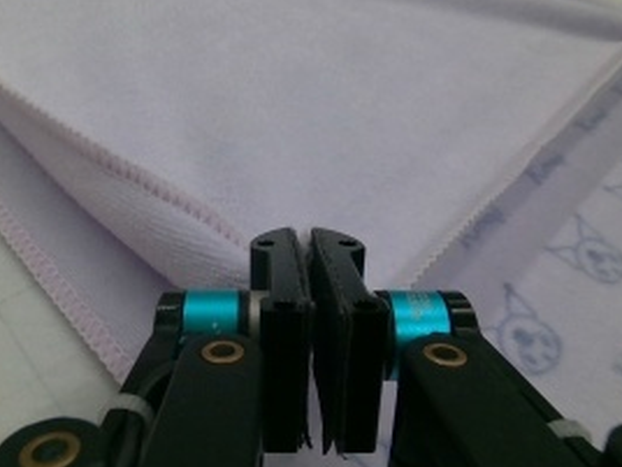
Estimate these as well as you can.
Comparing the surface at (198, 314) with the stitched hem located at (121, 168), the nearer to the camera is the surface at (198, 314).
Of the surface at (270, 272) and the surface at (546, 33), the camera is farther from the surface at (546, 33).
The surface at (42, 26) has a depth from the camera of 18.3cm.
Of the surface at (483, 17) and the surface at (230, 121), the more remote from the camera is the surface at (483, 17).
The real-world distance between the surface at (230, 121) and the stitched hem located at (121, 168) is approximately 6.4cm.
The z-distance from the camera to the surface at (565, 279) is 18.0cm.
